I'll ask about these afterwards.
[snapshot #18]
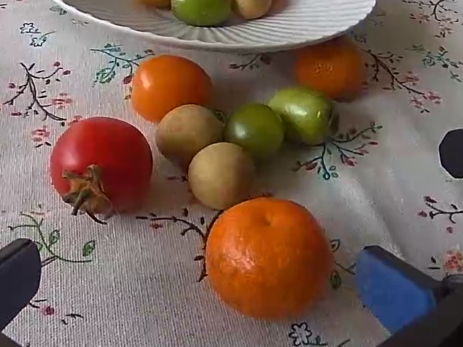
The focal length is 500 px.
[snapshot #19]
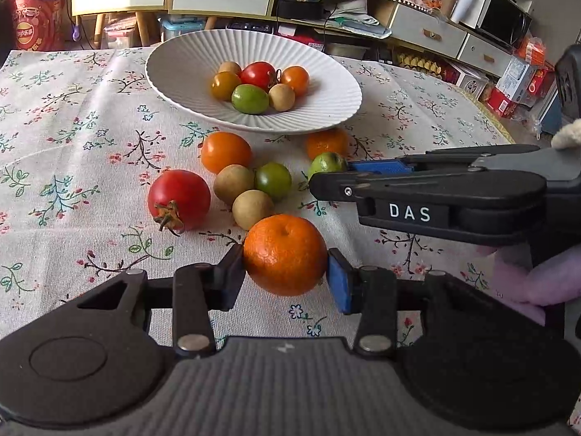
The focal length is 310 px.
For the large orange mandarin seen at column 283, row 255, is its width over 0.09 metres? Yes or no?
No.

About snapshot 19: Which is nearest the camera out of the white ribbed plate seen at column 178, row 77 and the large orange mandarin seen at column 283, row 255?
The large orange mandarin.

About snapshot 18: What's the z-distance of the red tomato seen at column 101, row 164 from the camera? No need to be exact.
0.17 metres.

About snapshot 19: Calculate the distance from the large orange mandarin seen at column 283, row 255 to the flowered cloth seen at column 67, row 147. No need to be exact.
0.21 metres.

